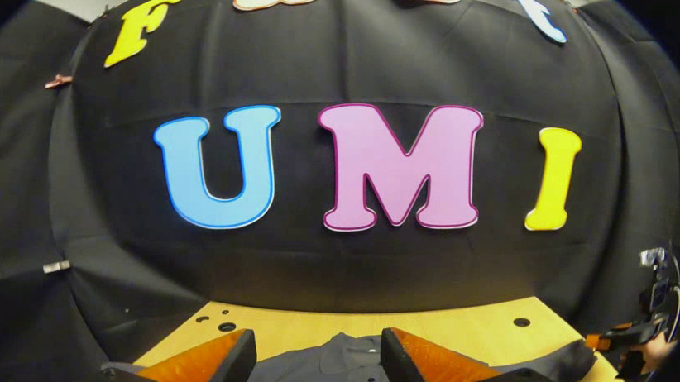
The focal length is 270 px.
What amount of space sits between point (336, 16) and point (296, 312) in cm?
91.0

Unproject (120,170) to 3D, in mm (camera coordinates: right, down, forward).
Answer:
(-631, -86, 574)

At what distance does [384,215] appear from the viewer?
576mm

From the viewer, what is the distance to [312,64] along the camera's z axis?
1.711ft

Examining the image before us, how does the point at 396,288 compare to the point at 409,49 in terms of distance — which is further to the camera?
the point at 396,288

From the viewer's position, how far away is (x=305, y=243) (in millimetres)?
606

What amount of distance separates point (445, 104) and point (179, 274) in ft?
2.954

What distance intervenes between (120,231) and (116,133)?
13.69 inches

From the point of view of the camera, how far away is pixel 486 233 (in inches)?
22.36

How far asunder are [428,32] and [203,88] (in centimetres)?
55.4

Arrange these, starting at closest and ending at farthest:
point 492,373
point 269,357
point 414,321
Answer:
point 492,373, point 269,357, point 414,321

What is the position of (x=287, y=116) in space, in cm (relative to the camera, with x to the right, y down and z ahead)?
(-11.0, -18.4, 54.6)

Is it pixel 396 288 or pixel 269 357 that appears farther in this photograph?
pixel 396 288

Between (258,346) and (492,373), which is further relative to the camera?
(258,346)

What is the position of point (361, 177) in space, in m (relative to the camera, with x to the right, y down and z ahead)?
(0.045, -0.033, 0.558)

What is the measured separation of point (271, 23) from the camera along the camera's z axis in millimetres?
504

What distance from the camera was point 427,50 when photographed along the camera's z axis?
502 mm

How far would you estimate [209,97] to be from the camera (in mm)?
538

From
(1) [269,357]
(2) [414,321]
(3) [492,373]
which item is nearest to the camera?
(3) [492,373]

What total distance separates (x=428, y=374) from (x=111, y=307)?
975mm

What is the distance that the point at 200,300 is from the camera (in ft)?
2.383

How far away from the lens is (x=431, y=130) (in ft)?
1.737

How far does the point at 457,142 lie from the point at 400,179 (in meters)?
0.159
